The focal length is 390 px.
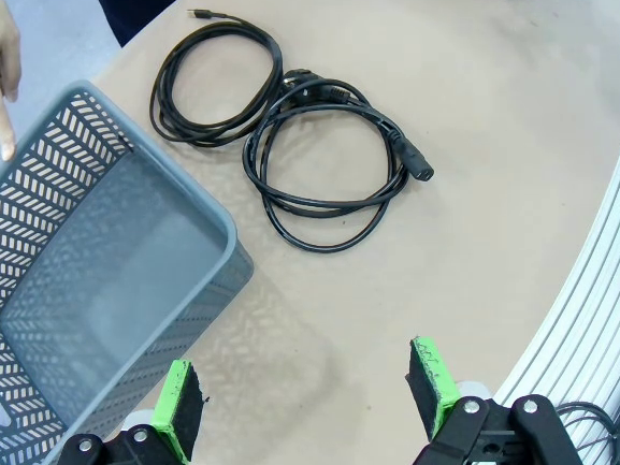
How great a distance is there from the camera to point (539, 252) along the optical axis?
0.354 metres

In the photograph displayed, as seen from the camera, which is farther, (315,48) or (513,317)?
(315,48)

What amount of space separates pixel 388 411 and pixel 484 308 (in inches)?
5.25

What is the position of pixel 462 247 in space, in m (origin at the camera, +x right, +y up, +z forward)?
(0.148, -0.014, 0.359)

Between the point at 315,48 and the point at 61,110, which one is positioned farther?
the point at 315,48

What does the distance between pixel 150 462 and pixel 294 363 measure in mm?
272

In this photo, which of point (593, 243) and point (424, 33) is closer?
point (424, 33)

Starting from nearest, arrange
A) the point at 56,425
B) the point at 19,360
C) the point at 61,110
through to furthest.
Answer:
the point at 61,110, the point at 56,425, the point at 19,360

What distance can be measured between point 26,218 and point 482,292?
46.3 centimetres

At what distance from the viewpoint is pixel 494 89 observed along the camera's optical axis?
0.396 meters

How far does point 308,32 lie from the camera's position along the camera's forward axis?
42.0 centimetres

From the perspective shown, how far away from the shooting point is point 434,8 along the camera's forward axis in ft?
1.394

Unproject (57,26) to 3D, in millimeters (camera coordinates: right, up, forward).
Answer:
(-1190, 989, 1381)

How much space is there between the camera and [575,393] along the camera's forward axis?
1.467 ft

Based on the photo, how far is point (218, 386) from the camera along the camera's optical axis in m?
0.338

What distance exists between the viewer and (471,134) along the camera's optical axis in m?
0.384

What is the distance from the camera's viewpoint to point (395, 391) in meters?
0.332

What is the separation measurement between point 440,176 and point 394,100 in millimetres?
96

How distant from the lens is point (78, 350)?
0.346 m

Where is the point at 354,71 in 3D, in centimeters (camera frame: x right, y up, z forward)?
(4.9, 17.9, 40.5)

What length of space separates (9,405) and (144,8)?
739 millimetres

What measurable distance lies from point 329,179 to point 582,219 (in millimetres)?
288

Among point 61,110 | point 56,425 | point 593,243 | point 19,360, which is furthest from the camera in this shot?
point 593,243
